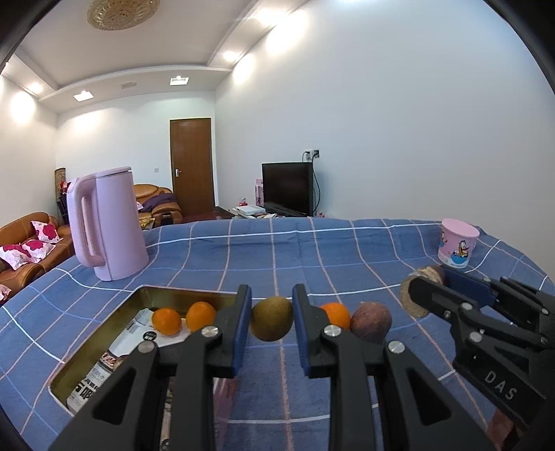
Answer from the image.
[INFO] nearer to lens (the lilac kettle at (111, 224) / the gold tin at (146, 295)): gold tin
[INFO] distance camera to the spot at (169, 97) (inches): 127.7
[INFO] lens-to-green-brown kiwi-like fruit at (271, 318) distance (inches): 4.3
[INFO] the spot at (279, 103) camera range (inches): 75.9
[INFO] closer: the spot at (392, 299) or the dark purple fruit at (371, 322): dark purple fruit at (371, 322)
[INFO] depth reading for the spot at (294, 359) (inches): 7.4
